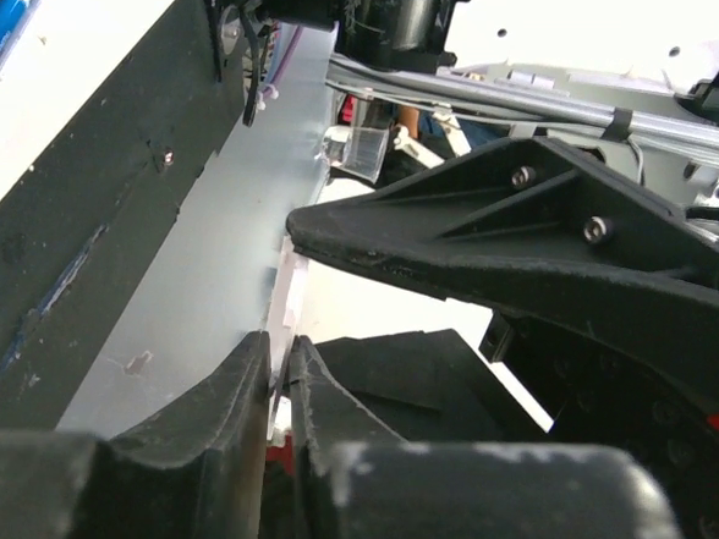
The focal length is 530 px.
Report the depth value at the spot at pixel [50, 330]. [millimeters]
249 millimeters.
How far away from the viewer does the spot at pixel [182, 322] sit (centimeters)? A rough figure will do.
Maybe 44 centimeters.
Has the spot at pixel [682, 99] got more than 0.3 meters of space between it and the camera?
Yep.
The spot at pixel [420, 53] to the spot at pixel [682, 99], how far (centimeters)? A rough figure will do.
About 19 centimeters apart.
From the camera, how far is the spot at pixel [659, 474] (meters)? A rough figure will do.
It's roughly 0.14 meters from the lens.
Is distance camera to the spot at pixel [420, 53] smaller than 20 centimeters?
Nope.
